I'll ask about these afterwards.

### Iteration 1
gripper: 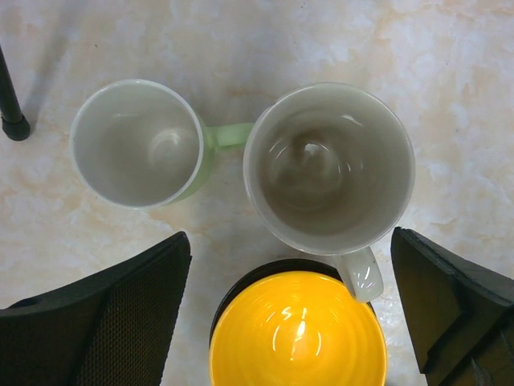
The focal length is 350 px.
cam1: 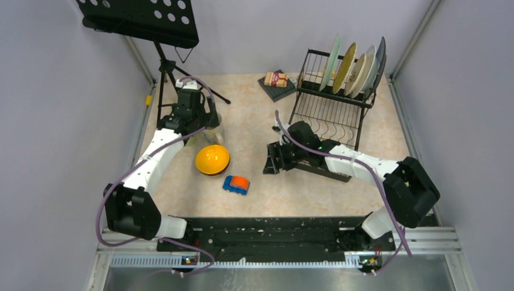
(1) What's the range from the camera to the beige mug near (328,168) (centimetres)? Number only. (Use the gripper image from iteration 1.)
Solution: 31.6
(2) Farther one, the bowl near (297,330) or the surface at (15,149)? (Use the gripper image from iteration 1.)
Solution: surface at (15,149)

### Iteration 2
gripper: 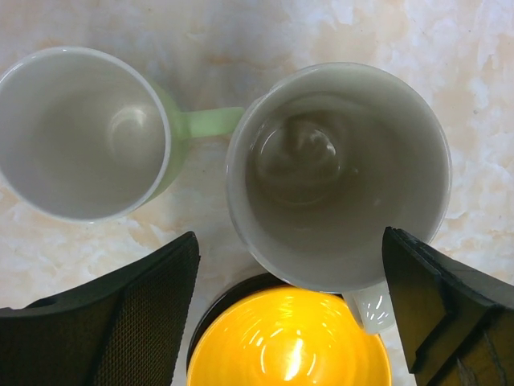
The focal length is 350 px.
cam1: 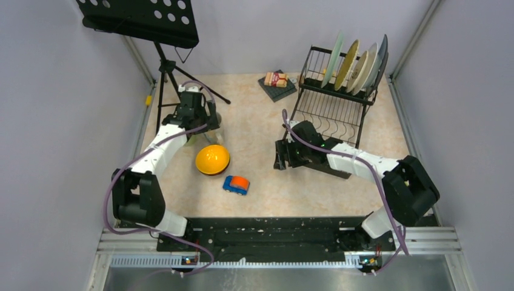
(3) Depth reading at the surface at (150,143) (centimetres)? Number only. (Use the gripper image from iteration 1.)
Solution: 31.7
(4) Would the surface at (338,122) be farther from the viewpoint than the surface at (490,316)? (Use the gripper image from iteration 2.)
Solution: yep
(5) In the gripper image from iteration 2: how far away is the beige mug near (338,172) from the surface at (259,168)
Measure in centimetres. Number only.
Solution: 6.1
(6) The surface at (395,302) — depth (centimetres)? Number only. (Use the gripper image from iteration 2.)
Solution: 12.5
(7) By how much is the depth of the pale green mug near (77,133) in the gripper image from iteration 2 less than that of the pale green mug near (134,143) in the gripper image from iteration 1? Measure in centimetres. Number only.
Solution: 6.7
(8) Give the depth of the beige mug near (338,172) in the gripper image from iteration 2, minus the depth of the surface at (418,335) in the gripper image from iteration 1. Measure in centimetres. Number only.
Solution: 15.2
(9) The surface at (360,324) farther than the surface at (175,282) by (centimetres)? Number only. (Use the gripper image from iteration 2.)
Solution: 5.2
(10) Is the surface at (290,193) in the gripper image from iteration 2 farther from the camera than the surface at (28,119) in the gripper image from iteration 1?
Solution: nope
